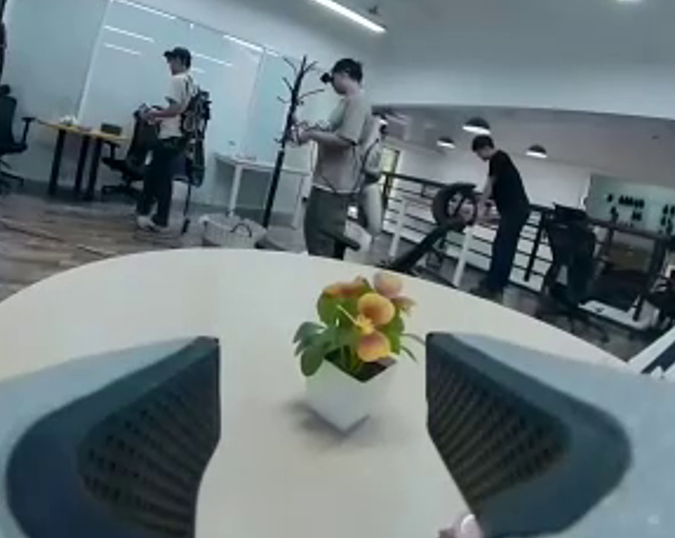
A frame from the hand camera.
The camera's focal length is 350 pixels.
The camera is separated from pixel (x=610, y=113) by 3067 mm.
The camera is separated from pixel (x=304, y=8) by 4160 mm.
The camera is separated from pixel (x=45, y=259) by 1849 mm.
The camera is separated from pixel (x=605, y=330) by 2914 mm.
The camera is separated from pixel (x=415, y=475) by 315 mm.
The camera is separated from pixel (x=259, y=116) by 4395 mm.
